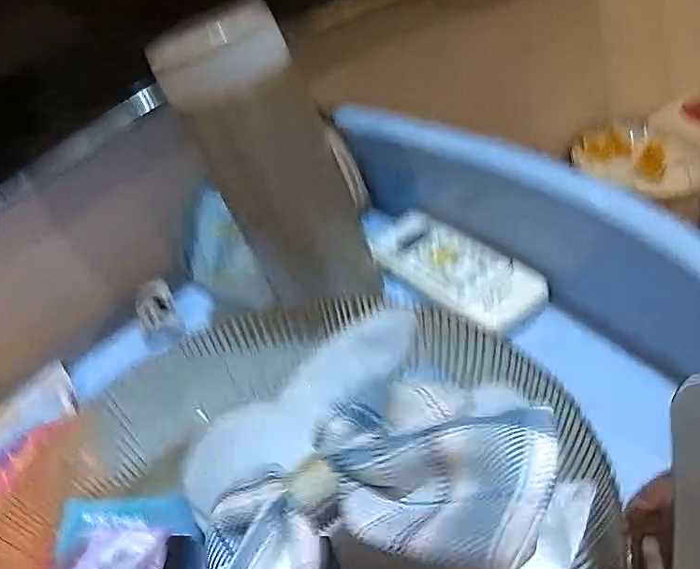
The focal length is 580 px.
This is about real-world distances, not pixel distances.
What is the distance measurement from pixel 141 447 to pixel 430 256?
0.224m

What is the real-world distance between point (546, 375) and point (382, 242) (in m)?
0.223

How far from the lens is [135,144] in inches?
18.21

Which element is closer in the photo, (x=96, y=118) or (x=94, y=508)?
(x=94, y=508)

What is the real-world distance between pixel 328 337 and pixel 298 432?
0.100 m

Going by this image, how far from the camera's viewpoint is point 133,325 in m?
0.464

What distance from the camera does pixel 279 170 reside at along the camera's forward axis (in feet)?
1.043

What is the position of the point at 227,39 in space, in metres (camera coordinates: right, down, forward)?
(-0.055, -0.126, 0.271)

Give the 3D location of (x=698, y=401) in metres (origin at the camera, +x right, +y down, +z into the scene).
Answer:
(0.120, 0.032, 0.168)

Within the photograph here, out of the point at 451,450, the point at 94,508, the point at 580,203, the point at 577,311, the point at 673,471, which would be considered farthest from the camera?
the point at 577,311

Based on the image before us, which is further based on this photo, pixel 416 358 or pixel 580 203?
pixel 580 203

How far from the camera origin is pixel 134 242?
1.620 ft

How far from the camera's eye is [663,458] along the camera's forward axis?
0.799 ft

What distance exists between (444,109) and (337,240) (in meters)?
0.346

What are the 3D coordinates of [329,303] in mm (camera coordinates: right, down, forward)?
(-10, 10, 301)

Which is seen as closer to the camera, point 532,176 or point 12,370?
point 532,176

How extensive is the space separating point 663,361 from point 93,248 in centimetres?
44.4

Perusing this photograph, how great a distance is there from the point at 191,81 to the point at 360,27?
311mm

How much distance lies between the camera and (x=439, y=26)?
1.929 feet

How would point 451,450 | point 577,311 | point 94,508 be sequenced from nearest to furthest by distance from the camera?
point 451,450
point 94,508
point 577,311

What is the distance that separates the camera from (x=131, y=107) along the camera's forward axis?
35.4 cm

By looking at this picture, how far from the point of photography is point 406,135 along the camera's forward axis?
1.320ft

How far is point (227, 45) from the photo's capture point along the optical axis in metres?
0.271
